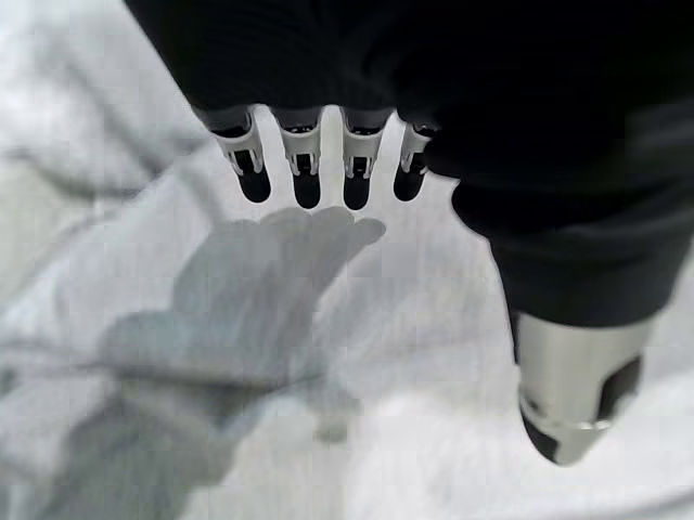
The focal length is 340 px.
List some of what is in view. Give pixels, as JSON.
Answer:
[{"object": "shirt", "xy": [325, 359]}]

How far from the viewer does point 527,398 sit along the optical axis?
88 mm

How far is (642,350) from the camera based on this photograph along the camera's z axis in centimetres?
7.2

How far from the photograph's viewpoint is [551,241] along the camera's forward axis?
0.062 metres

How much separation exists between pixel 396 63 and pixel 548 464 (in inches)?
7.37

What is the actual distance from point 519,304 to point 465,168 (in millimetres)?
34

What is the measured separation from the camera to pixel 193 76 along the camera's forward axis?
0.072 meters

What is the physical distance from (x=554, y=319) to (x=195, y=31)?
0.292 ft

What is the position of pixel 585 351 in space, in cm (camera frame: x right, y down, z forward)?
(4.9, 1.5, 7.2)

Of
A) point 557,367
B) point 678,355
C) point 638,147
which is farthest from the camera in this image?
point 678,355

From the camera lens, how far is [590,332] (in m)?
0.069

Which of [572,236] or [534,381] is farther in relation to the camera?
[534,381]

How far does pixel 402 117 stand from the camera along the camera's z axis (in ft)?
0.228

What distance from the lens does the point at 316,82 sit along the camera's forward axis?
0.072 meters

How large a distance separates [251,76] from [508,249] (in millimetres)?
65

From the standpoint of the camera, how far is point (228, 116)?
92mm

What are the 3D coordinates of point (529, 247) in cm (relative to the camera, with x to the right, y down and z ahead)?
(3.4, -0.6, 6.6)

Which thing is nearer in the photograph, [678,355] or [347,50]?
[347,50]
